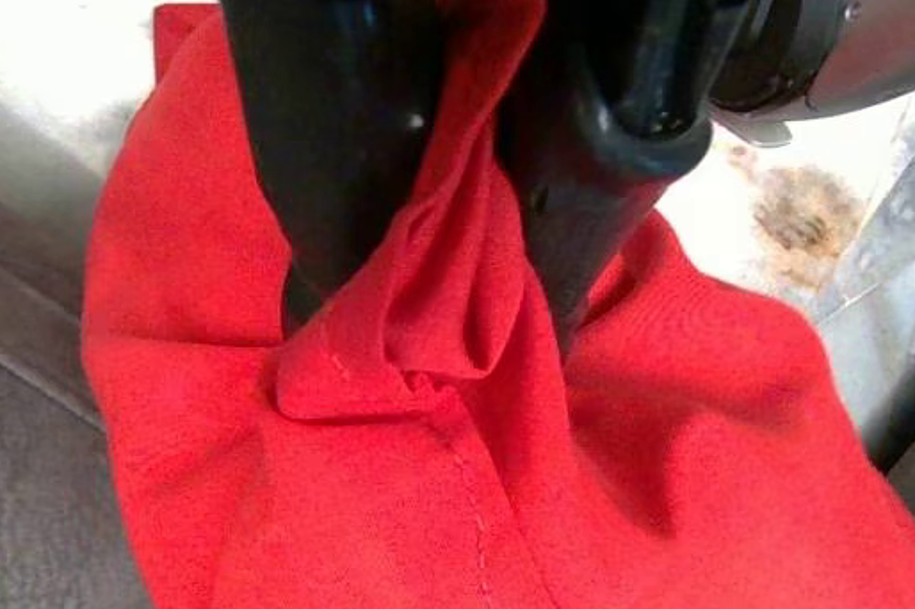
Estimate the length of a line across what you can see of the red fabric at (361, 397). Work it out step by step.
Real span ≈ 12.4 cm
Edges: (98, 397), (834, 397)
Span in pixels = 834 - 98 = 736 px
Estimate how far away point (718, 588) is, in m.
0.091
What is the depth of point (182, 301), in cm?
11.8
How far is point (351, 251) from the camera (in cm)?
6.6
